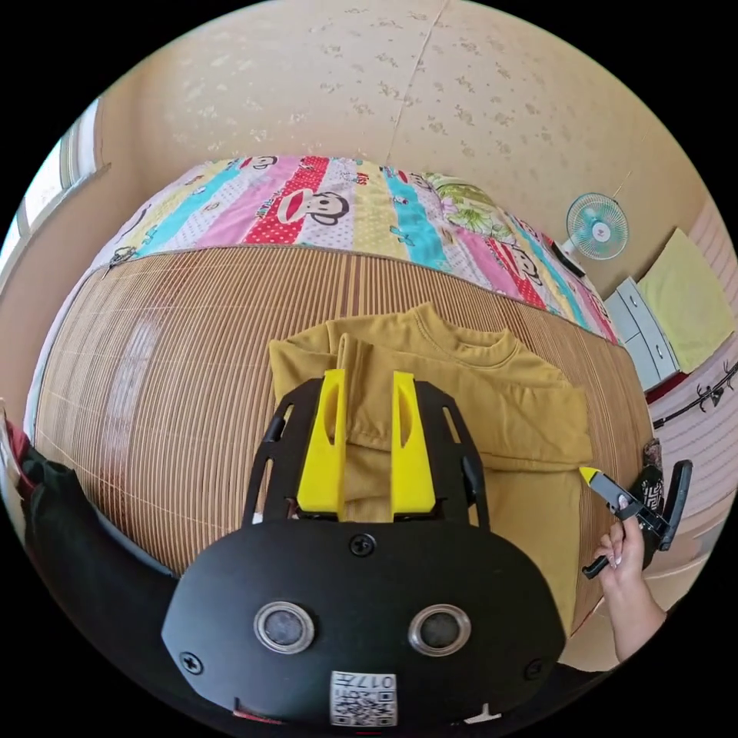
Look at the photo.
Not the pixel distance, the real one: how far is the yellow long sleeve at [492, 400] from the spot at pixel [207, 217]?
approximately 698 millimeters
From the camera, how far is the patterned bedsheet at [323, 204]?
approximately 425 millimeters
Depth reading at the spot at pixel [207, 217]?
approximately 340 millimeters
Camera distance of the yellow long sleeve at [492, 400]?
approximately 263 millimeters
Distance of the spot at pixel [290, 312] from camera < 100 millimeters? Return a boolean.
false
Give the depth of the spot at pixel [284, 267] relative to the camera.
approximately 305 millimeters
At what distance from the camera does the spot at pixel [511, 393] appear?
approximately 285 millimeters
How far off is the spot at pixel [533, 217] from whoever took this picture?
approximately 779 millimeters
